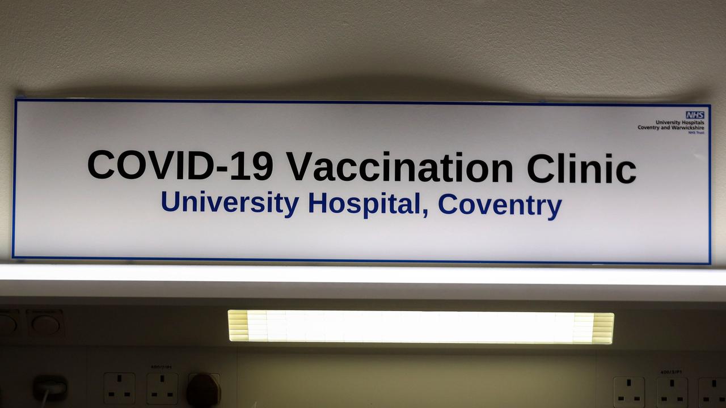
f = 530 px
Need to know how long the fluorescent tube at (420, 327) is before moving on. (in cm) Digits only.
59.2

Next: overall length of the white sign. (in cm) Digits only.
116.7

Estimate the camera's range to the white sign. (in cm) Digits only.
89.9

